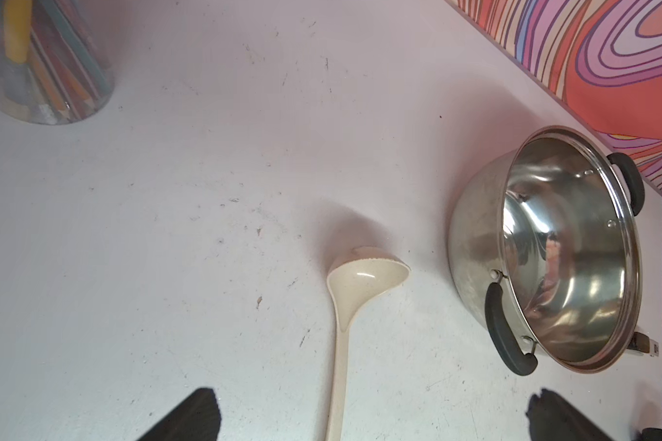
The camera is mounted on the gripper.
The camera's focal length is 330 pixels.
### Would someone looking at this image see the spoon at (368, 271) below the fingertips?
No.

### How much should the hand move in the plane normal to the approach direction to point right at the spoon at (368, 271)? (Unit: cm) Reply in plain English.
The in-plane displacement from the gripper axis to the spoon at (368, 271) amounts to 0.7 cm left and 10.3 cm down.

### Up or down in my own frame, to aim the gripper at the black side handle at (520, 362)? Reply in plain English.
In gripper coordinates, the vertical direction toward the black side handle at (520, 362) is down.

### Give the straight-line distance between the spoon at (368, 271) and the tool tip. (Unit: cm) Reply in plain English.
Distance from the claw tips to the spoon at (368, 271) is estimated at 23.9 cm.

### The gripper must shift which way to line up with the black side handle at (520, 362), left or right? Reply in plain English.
Relative to the gripper, the black side handle at (520, 362) is on the right.

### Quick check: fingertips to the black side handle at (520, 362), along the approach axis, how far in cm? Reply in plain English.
Along the gripper's pointing direction, the black side handle at (520, 362) lies ahead of the fingertips by 14.3 cm.

